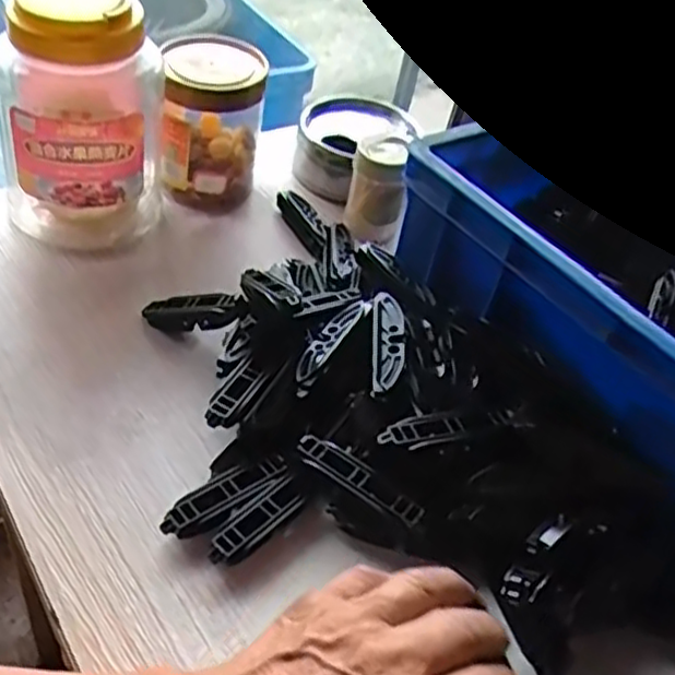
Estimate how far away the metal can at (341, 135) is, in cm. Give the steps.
Edges: (300, 185), (390, 103)
Real size ≈ 10.6 cm
Apparent size = √((390 − 300)² + (185 − 103)²) = 122 px
Focal length ≈ 750 px
Depth = focal length × real size / apparent size = 750 × 10.6 / 122 = 65.2 cm
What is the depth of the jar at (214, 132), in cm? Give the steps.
Edges: (213, 34), (215, 211)
Real size ≈ 14.3 cm
Apparent size = √((215 − 213)² + (211 − 34)²) = 177 px
Depth = focal length × real size / apparent size = 750 × 14.3 / 177 = 60.6 cm
